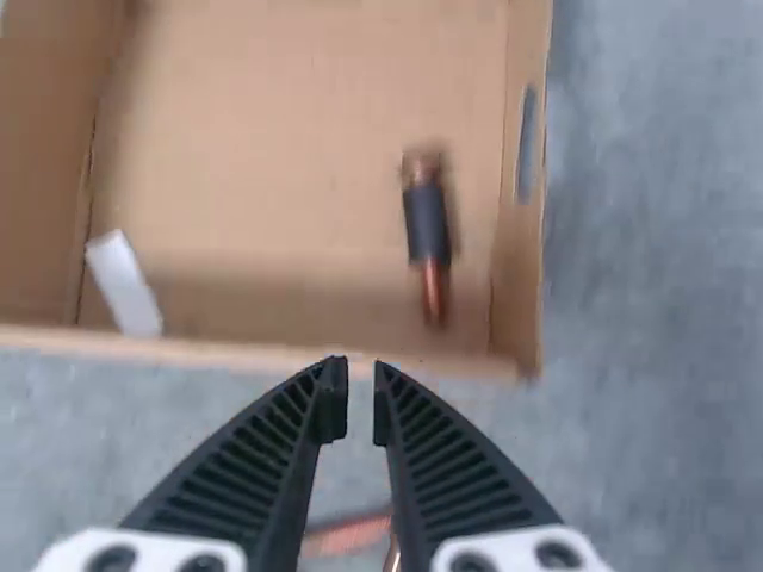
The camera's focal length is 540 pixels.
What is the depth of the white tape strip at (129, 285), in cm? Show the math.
True span ≈ 2.0 cm
Opposite edges: (103, 299), (145, 278)
Apparent span = √((145 - 103)² + (299 - 278)²) = 47 px
Distance = focal length · true span / apparent span = 540 · 2.0 / 47 = 23.0 cm
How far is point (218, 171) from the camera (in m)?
0.243
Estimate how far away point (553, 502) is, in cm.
21.9
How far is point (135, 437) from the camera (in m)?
0.230
